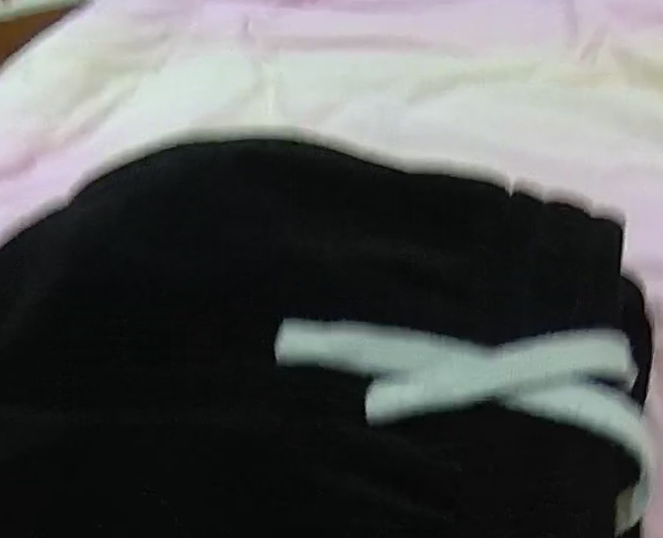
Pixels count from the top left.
Less than 0.4 m between the lens and point (x=463, y=523)? Answer yes or no.
yes

distance from camera to point (x=364, y=368)? Round it. Tell me briefly.
About 0.25 m from the camera.

Of the two, point (x=199, y=143) and point (x=329, y=120), which is closest to the camera? Answer in a sentence.
Point (x=199, y=143) is the nearer one.

Need depth of point (x=150, y=220) from the camera. Round it. Tell me briefly.
Depth: 0.33 m.

Any idea how far point (x=549, y=107) is from point (x=463, y=523)? Round it. Answer in a sentence.
It comes to 0.34 m.

Point (x=404, y=533) is how far from point (x=364, y=368)? Round it. Tell me briefly.
approx 0.06 m

camera to point (x=549, y=107) longer than camera to point (x=404, y=533)? Answer yes or no.
yes

